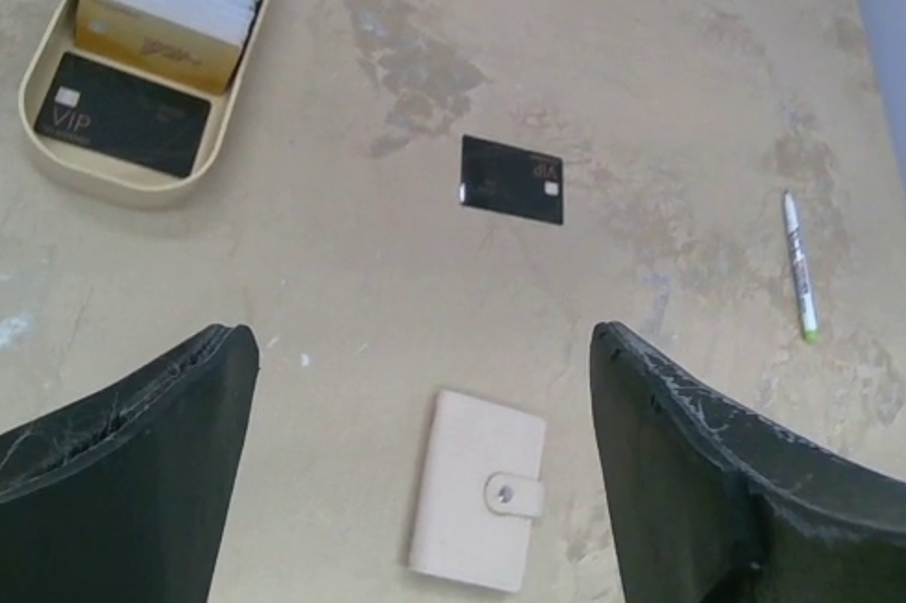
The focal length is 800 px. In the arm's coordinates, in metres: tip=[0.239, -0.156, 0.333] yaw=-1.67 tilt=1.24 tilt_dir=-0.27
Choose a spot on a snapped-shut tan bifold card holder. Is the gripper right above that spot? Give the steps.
Snapped-shut tan bifold card holder: at (479, 504)
Going straight down, the gripper lands at: (170, 450)
Gap right in the picture ≈ 0.183 m
Gap up in the picture ≈ -0.025 m
Picture right, in the arm's axes = (cos(yaw), sin(yaw)) = (cos(-1.67), sin(-1.67)) = (-0.099, -0.995)
Picture up, in the arm's axes = (-sin(yaw), cos(yaw)) = (0.995, -0.099)
Move = gap right * picture right + gap up * picture up = 0.183 * (-0.099, -0.995) + (-0.025) * (0.995, -0.099) = (-0.043, -0.180) m
Target = tip + move = (0.239, -0.156) + (-0.043, -0.180) = (0.196, -0.336) m
Length of the move = sqrt((-0.043)^2 + (-0.180)^2) = 0.185 m
Lined up (within 0.02 m)? 0.185 >= 0.02, so no
